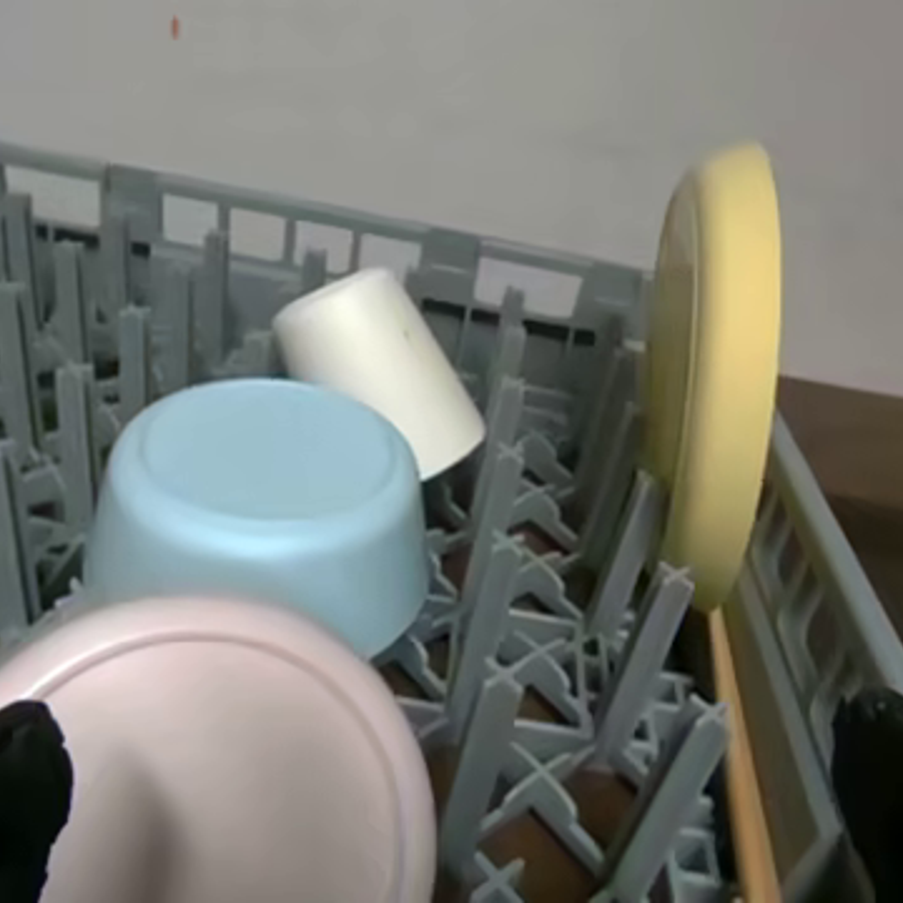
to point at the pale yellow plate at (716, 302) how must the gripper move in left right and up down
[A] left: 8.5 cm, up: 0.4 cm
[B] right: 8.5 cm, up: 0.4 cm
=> B
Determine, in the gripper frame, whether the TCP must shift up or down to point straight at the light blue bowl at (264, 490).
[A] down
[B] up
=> A
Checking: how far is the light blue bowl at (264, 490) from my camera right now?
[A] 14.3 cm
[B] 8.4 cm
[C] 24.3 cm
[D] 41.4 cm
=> C
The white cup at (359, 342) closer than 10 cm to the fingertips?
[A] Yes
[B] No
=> B
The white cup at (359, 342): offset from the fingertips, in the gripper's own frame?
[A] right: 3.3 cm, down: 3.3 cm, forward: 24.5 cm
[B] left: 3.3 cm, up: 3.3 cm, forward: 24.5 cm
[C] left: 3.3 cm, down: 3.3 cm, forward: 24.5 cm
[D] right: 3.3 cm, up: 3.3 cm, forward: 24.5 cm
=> C
